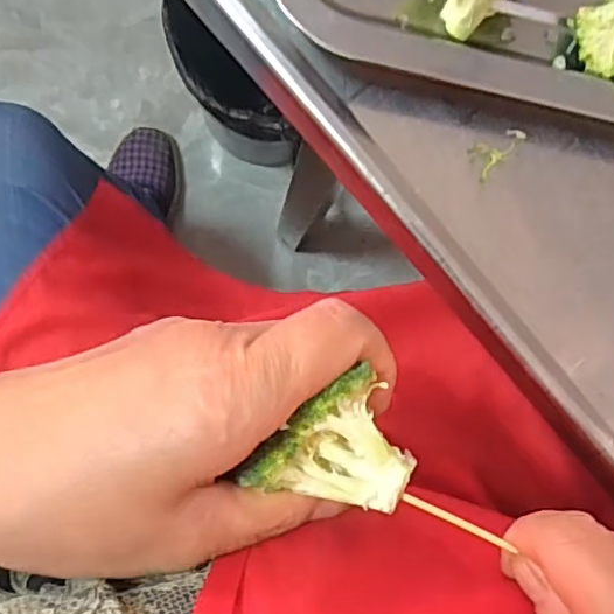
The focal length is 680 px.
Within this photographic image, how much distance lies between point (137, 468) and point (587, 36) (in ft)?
0.661

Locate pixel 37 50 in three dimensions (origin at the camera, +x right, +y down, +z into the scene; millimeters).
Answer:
(-349, -329, 967)

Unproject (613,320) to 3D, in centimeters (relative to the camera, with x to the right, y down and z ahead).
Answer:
(11.5, 0.6, 24.9)

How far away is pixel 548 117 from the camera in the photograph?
249 mm

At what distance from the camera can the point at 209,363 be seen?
171 millimetres

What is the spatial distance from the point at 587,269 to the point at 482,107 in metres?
0.070

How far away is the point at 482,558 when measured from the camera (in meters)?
0.212

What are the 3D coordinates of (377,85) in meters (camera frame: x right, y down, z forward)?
(0.026, -0.076, 0.248)

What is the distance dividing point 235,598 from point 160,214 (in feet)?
2.590

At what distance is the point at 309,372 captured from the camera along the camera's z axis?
17.7 cm

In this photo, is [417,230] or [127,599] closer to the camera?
[127,599]

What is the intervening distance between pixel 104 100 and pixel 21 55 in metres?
0.120

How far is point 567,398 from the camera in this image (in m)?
0.245

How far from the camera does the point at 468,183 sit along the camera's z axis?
0.817 ft

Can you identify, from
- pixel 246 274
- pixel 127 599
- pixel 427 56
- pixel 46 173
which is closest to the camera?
pixel 127 599

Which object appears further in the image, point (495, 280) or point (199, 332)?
point (495, 280)

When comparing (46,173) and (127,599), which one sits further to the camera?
(46,173)

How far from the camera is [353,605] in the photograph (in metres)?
0.177

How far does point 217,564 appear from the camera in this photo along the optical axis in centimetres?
18.2

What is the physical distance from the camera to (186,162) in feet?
3.155

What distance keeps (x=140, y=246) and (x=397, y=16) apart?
0.345 meters

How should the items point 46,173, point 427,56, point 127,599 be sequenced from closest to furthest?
point 127,599 < point 427,56 < point 46,173
